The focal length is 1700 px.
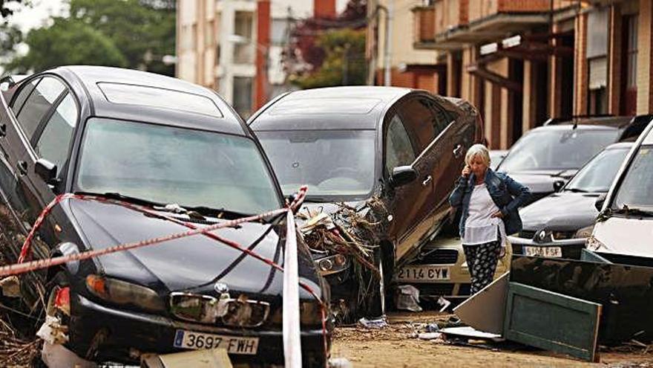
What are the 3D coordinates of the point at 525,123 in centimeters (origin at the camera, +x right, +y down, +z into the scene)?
(480, -147, 4094)

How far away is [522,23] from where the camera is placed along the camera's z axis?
4003 cm

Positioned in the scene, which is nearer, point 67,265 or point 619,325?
point 67,265

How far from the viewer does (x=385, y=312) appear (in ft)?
49.6

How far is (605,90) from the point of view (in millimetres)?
34375

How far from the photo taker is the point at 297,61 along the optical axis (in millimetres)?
78188

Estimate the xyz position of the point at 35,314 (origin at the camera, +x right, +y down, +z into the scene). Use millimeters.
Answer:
(-1801, 805, 10531)

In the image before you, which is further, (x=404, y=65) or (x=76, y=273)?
(x=404, y=65)

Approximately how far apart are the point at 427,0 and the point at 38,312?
41.7m

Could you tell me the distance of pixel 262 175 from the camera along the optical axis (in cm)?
1147

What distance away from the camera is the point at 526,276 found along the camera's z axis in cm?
1222

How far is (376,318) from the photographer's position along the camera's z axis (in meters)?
14.1

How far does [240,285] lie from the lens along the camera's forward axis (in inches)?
383

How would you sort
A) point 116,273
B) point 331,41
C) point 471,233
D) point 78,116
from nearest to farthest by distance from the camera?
1. point 116,273
2. point 78,116
3. point 471,233
4. point 331,41

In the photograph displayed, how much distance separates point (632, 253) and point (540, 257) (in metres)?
0.79

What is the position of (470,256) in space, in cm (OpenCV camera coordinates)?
(122, 61, 1431)

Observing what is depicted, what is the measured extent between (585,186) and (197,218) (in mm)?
8425

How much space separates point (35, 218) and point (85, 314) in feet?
4.95

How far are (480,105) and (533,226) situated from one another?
1219 inches

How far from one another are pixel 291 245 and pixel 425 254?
555 centimetres

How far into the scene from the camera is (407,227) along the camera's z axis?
49.3ft

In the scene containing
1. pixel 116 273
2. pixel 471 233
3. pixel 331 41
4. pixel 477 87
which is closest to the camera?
pixel 116 273

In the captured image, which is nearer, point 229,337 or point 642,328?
point 229,337
